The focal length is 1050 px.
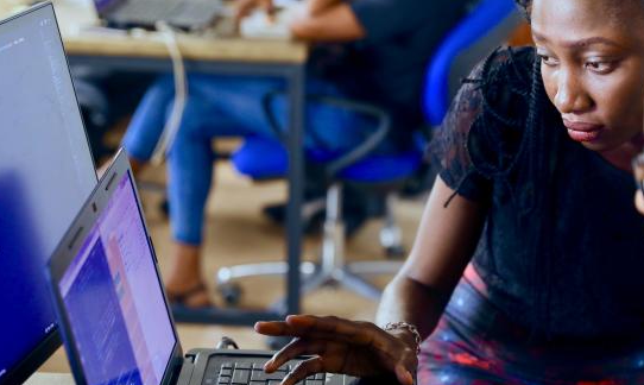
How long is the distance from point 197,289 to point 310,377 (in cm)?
161

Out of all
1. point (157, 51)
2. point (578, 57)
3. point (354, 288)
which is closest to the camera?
point (578, 57)

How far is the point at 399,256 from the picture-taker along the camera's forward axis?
309 centimetres

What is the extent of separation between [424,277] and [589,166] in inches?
10.5

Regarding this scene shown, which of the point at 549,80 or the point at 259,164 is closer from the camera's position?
the point at 549,80

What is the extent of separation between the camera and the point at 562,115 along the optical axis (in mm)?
1200

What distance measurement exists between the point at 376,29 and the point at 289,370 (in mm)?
1442

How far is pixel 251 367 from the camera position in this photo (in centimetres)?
113

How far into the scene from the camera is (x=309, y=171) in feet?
8.10

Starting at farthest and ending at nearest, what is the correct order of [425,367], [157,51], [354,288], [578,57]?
[354,288] → [157,51] → [425,367] → [578,57]

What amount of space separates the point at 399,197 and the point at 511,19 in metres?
1.08

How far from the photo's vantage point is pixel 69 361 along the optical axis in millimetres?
776

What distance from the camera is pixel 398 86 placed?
8.25 ft

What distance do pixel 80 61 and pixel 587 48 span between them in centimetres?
150

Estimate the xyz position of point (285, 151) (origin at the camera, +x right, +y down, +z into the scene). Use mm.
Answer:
(-86, -98, 2494)

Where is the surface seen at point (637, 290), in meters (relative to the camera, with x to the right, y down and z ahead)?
(0.41, 0.13, 1.36)

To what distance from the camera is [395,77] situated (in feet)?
8.25

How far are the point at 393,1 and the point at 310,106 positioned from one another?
12.3 inches

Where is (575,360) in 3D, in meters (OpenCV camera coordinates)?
(0.34, 0.22, 1.38)

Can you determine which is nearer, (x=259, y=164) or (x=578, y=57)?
(x=578, y=57)

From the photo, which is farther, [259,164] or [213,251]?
[213,251]

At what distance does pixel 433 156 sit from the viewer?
4.74 ft

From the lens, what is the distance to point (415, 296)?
139 centimetres
